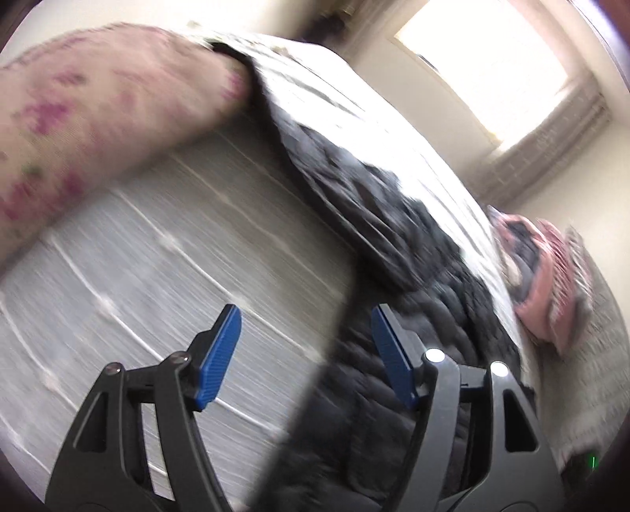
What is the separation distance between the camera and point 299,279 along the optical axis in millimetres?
225

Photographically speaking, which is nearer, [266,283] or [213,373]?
[213,373]

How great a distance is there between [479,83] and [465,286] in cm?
240.5

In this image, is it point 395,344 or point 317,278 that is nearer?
point 395,344

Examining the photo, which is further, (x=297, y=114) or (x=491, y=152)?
(x=491, y=152)

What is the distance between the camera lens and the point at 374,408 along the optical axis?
0.512ft

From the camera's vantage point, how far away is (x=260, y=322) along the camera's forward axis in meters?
0.18

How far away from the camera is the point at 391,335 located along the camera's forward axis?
86 mm

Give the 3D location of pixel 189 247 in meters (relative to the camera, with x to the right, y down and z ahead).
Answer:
(-0.092, -0.001, 0.179)

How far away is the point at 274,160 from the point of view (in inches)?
11.53

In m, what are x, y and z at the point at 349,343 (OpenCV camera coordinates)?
(0.039, 0.082, 0.197)

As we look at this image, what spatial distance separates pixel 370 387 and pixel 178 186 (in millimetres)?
244

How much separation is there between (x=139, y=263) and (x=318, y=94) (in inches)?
23.12

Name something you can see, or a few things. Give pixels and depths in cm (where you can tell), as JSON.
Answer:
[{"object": "grey quilted bedspread", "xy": [138, 268], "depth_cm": 14.7}, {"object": "sleeve", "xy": [354, 185], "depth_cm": 28.0}, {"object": "floral pillow", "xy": [91, 102]}, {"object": "bright window", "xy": [496, 59]}]

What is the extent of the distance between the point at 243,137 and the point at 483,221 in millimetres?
1326

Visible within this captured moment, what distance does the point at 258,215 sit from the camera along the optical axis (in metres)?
0.24

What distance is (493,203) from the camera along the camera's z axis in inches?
73.53

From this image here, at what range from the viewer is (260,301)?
19.2 cm
